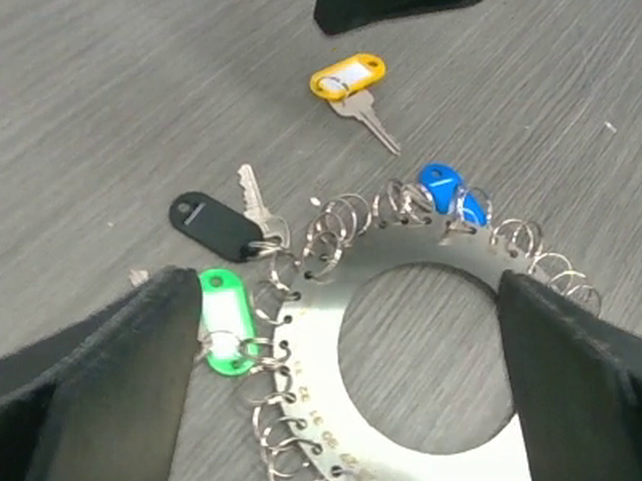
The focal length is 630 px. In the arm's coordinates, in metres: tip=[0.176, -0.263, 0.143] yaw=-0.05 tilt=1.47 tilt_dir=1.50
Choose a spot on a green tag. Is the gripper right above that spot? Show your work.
Green tag: pixel (228, 326)
Spot straight below the gripper: (307, 425)
Error right in the picture ≈ -0.035 m
Error up in the picture ≈ 0.039 m
Picture right, in the arm's axes = (cos(yaw), sin(yaw)) = (cos(-0.05), sin(-0.05)) = (0.999, -0.050)
Picture up, in the arm's axes = (-sin(yaw), cos(yaw)) = (0.050, 0.999)
Move = error right × picture right + error up × picture up = -0.035 × (0.999, -0.050) + 0.039 × (0.050, 0.999) = (-0.033, 0.041) m
New position = tip + move = (0.176, -0.263) + (-0.033, 0.041) = (0.143, -0.222) m
Length of the move = √((-0.033)² + 0.041²) = 0.053 m
Lined up (within 0.02 m)? 0.053 ≥ 0.02, so no
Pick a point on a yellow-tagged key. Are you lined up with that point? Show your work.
Yellow-tagged key: pixel (364, 69)
Spot straight below the gripper: (307, 425)
Error right in the picture ≈ 0.023 m
Error up in the picture ≈ 0.194 m
Picture right, in the arm's axes = (cos(yaw), sin(yaw)) = (cos(-0.05), sin(-0.05)) = (0.999, -0.050)
Picture up, in the arm's axes = (-sin(yaw), cos(yaw)) = (0.050, 0.999)
Move = error right × picture right + error up × picture up = 0.023 × (0.999, -0.050) + 0.194 × (0.050, 0.999) = (0.033, 0.193) m
New position = tip + move = (0.176, -0.263) + (0.033, 0.193) = (0.209, -0.070) m
Length of the move = √(0.033² + 0.193²) = 0.196 m
Lined up (within 0.02 m)? 0.196 ≥ 0.02, so no
